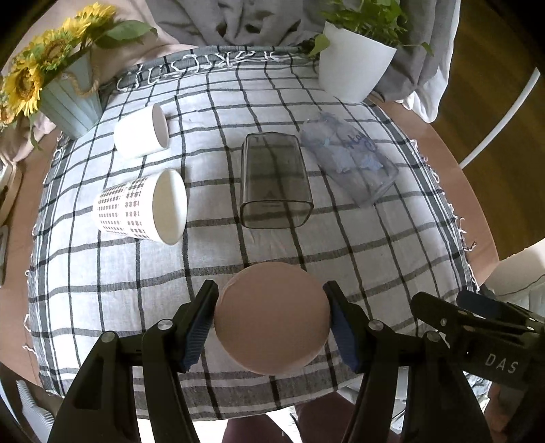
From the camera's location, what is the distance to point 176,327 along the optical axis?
72 millimetres

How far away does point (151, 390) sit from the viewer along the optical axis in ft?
0.135

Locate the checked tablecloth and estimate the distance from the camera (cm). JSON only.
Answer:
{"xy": [238, 252], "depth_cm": 21.0}

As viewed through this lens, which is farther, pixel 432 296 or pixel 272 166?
pixel 272 166

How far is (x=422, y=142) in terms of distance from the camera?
33.9 centimetres

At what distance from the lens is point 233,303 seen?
0.093 metres

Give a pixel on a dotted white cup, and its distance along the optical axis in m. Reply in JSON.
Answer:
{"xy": [143, 208], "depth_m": 0.150}

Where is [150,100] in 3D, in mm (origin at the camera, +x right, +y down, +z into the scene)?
(-232, -254, 300)

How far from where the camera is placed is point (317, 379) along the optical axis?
16.7cm

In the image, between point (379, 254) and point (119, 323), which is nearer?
point (119, 323)

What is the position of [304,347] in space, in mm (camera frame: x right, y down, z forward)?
(16, 54, 86)

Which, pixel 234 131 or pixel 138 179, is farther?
pixel 234 131

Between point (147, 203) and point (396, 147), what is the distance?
0.385 metres

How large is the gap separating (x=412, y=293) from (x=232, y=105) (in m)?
0.384

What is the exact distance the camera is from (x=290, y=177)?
0.188 m

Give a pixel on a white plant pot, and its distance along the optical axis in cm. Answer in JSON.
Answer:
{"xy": [351, 67], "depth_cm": 26.7}

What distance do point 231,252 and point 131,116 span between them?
0.218 metres

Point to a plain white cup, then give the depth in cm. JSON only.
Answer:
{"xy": [141, 132], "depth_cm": 20.0}

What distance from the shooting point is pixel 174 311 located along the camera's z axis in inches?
7.11

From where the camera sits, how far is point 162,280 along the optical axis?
19.0cm

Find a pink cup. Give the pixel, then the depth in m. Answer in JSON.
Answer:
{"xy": [272, 317], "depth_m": 0.091}

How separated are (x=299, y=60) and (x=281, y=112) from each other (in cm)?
23.0

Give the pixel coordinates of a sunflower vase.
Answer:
[68,98]
